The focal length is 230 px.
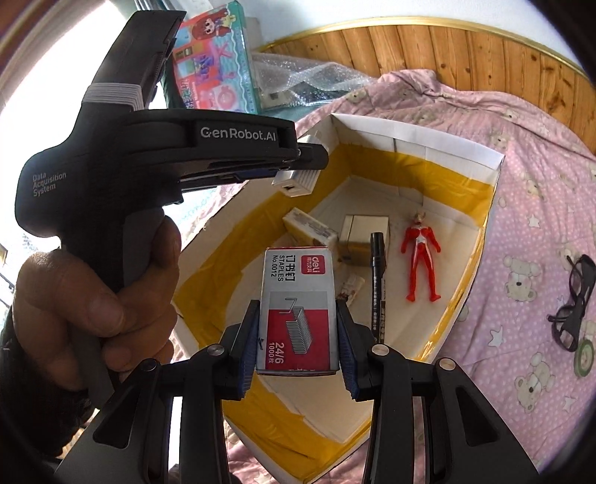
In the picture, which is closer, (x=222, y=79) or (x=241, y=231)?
(x=241, y=231)

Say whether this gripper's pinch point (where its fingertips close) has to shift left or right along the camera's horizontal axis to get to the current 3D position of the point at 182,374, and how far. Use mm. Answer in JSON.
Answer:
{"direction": "left", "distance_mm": 41}

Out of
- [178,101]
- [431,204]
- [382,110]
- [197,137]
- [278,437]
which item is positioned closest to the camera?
[197,137]

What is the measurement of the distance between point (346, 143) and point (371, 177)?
0.200 feet

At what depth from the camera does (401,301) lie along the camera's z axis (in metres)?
0.227

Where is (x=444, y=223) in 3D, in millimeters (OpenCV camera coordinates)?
(194, -30, 253)

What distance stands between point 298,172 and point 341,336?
10.8 centimetres

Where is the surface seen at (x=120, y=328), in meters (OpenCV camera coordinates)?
(-0.077, 0.036, 0.075)

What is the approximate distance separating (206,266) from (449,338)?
0.274m

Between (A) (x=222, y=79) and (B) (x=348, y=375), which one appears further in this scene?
(A) (x=222, y=79)

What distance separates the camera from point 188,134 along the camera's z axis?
0.063 meters

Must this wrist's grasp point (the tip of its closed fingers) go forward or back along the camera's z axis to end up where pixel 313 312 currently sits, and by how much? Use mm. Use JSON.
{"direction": "back", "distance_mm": 22}

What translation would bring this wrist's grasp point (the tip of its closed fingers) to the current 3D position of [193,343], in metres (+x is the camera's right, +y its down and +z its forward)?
(-0.090, 0.049, 0.046)

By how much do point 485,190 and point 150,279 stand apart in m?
0.297

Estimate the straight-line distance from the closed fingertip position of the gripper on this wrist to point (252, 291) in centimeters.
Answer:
19.1

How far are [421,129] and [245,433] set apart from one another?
301 mm

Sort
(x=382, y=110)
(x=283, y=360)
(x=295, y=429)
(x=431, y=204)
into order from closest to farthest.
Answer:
(x=283, y=360)
(x=295, y=429)
(x=431, y=204)
(x=382, y=110)

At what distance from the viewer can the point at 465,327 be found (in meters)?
0.179

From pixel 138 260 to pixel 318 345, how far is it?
0.304 feet

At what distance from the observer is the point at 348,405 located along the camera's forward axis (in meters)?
0.185

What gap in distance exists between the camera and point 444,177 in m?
0.214

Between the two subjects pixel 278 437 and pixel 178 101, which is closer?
pixel 278 437

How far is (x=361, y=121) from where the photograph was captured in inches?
9.52

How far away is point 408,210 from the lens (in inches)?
11.18

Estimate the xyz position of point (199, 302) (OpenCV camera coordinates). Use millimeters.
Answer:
(-114, 67, 253)

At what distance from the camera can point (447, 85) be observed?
36.9cm

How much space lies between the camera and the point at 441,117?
0.354 metres
